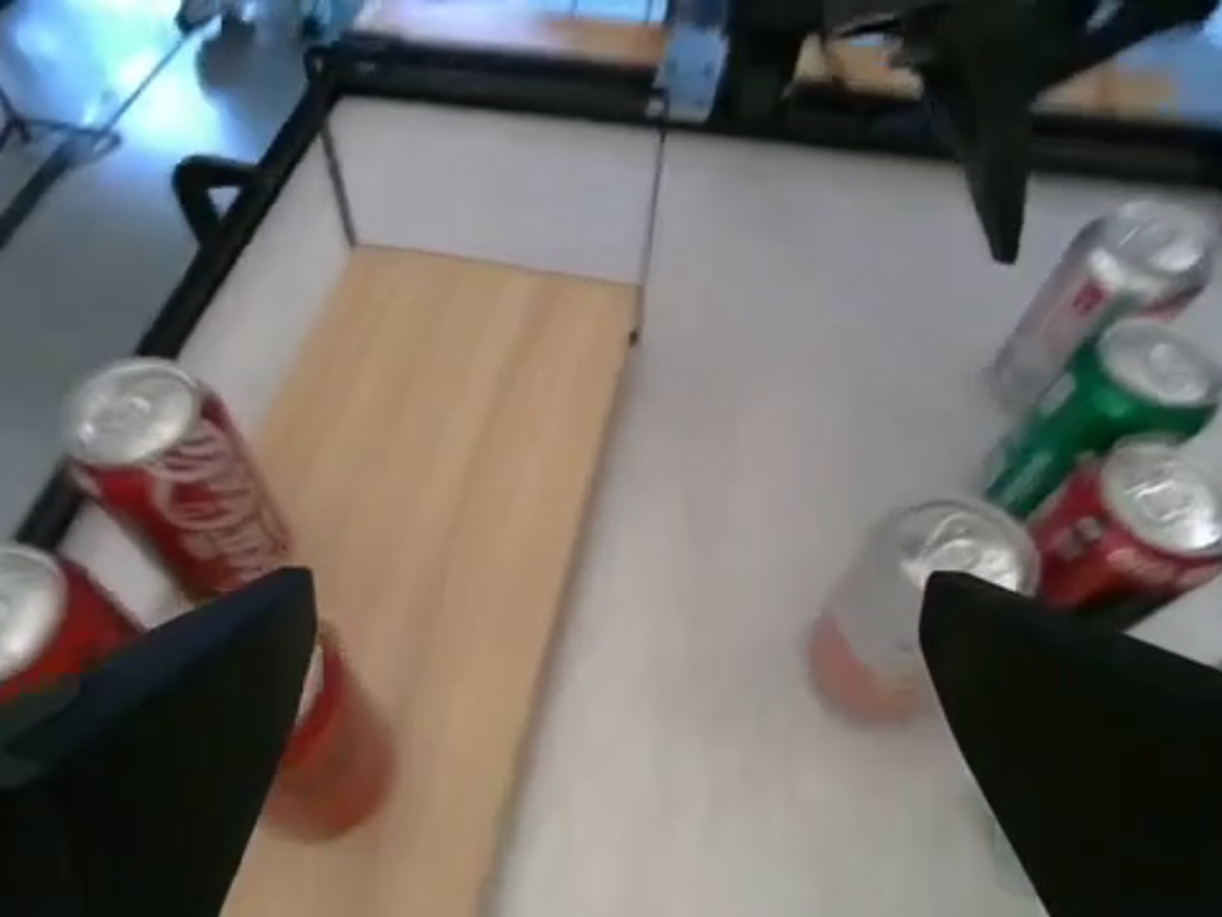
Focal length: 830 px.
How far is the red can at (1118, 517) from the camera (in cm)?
33.6
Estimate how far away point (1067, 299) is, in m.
0.456
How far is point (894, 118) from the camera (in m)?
0.670
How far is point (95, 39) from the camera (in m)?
2.589
